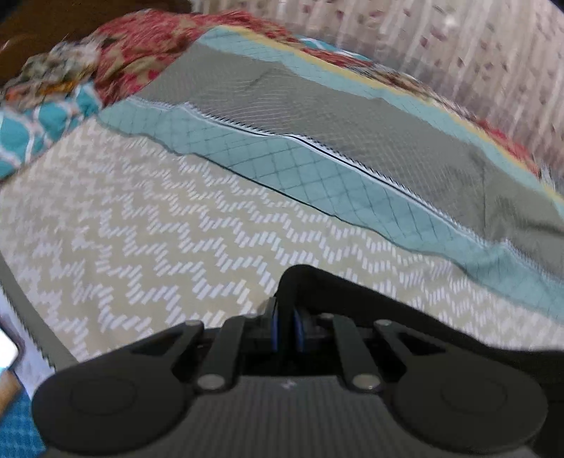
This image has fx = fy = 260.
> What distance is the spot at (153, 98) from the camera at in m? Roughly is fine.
0.39m, roughly.
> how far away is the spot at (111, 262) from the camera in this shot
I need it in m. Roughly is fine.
It's about 0.18m away.
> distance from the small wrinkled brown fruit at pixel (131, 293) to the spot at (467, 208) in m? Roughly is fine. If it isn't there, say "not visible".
not visible
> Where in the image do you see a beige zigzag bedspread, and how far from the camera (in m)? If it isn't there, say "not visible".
(141, 229), 0.22m
